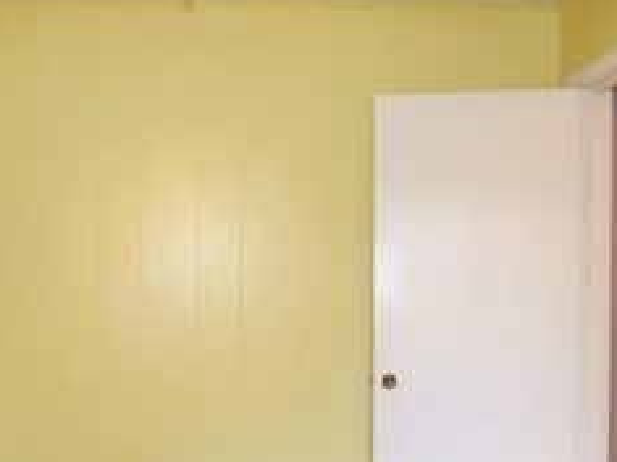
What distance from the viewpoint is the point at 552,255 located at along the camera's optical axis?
9.63 feet

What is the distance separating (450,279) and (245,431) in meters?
0.99

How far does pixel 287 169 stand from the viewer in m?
3.01

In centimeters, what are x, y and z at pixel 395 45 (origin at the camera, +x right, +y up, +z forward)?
(32, 73, 312)

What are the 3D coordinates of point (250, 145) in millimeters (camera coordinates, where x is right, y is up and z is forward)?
(-244, 331, 2992)

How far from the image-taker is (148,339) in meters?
2.87

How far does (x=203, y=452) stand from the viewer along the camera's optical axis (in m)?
2.88

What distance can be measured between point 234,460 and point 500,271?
1.26 m

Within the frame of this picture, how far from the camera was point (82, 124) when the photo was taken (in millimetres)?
2888

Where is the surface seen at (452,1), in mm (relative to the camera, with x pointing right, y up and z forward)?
(544, 893, 3137)

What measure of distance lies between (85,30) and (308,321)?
4.76 ft

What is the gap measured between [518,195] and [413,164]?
1.33 feet

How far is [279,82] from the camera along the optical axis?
3.02 metres

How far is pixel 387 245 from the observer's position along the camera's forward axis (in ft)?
9.64

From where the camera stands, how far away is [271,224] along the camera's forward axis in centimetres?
299

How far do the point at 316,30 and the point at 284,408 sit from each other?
151 cm

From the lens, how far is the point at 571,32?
10.2 feet

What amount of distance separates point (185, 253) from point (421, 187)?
3.10 ft
